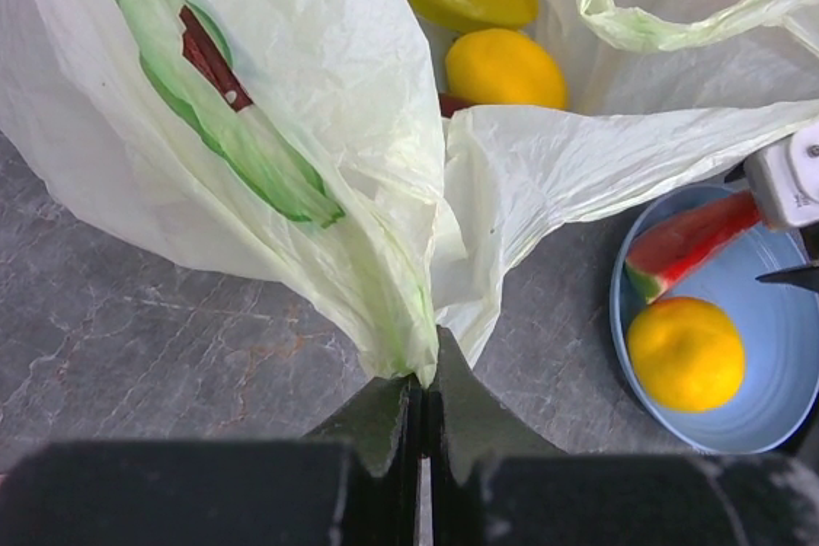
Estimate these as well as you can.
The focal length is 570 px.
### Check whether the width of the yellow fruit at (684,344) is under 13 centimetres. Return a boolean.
True

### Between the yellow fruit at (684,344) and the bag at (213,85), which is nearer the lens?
The bag.

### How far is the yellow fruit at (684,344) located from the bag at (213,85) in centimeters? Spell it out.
Thirty-three centimetres.

